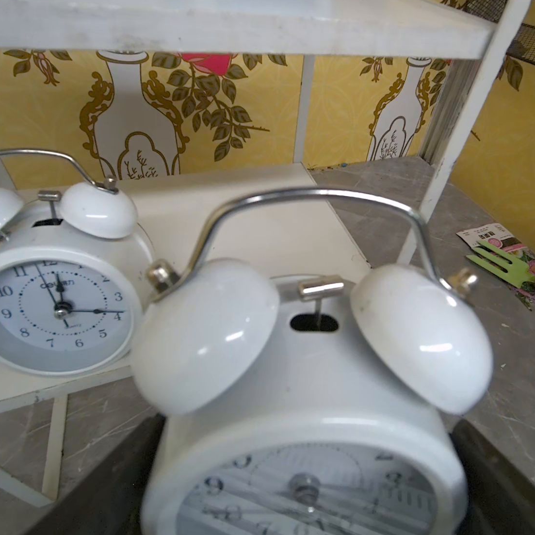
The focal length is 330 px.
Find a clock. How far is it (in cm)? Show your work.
Position in the image: (52, 293)
Edge pixels: (43, 190), (49, 375)
Size in pixels = sqrt((49 - 43)**2 + (375 - 190)**2) = 185 px
Physical size ~ 8.8 cm
Depth = focal length * physical size / size in pixels = 330 * 8.8 / 185 = 15.7 cm
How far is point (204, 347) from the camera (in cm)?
6.3
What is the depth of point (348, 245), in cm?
29.3
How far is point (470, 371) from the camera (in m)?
0.068
